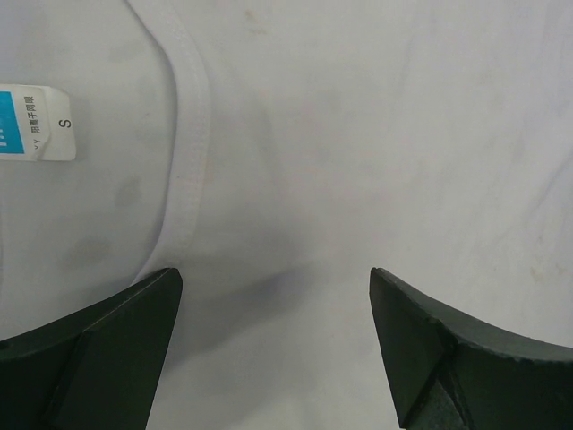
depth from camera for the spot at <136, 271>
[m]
0.142 m from the camera.
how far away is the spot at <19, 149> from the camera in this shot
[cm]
Around 12.1 cm.
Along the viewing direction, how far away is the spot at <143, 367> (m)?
0.111 m from the camera.
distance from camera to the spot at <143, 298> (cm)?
It's 11.1 cm away.
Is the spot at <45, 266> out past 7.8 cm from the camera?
Yes
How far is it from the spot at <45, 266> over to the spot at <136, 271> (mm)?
roughly 32 mm
